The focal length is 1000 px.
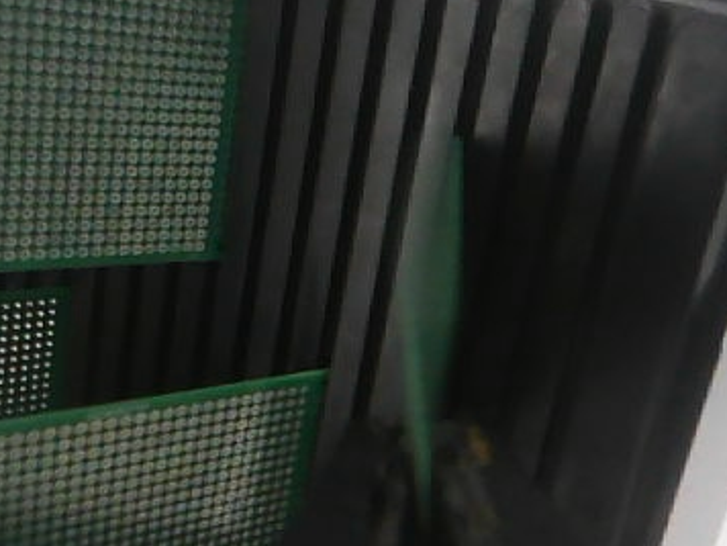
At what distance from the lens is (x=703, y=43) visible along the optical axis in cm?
14.7

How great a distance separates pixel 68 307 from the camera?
8.54 inches

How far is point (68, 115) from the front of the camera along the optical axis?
0.173 meters

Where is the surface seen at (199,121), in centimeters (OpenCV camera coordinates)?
(-3.0, -2.8, 18.7)

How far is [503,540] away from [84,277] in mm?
148

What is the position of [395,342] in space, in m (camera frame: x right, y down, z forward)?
(0.006, 0.012, 0.181)

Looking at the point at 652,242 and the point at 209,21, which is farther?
the point at 209,21

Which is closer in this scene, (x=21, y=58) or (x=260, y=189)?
(x=21, y=58)

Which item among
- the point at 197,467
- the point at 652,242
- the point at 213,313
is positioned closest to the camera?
the point at 652,242

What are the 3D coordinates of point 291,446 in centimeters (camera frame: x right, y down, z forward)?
(-1.4, 3.3, 19.2)

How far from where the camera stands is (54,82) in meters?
0.170

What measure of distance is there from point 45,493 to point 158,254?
49mm

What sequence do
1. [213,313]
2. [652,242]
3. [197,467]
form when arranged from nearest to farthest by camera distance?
[652,242], [197,467], [213,313]

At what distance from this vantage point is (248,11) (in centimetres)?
18.5

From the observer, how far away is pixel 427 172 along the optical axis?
17.2 cm

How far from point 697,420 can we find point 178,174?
102 millimetres

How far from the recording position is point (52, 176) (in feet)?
0.574

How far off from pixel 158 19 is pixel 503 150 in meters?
0.064

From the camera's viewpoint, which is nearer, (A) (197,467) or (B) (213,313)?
(A) (197,467)

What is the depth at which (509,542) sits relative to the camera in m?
0.084

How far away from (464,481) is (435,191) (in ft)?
0.267

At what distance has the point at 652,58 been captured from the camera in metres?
0.152
